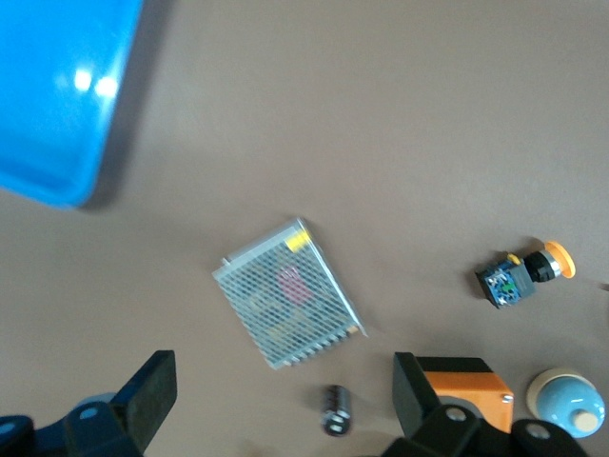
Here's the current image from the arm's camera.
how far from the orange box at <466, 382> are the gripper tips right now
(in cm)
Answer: 24.3cm
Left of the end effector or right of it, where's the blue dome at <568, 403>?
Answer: right
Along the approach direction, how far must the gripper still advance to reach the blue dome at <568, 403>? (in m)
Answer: 0.176m
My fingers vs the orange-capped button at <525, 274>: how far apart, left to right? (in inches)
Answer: right by 8.5in
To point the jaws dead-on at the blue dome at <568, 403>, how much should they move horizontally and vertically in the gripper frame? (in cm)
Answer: right by 25.9cm, down by 11.7cm
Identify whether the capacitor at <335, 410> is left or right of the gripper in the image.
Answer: right
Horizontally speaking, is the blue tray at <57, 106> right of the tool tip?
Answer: no
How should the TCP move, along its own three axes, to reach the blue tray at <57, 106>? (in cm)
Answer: left by 24.5cm, up by 17.2cm, forward by 22.3cm
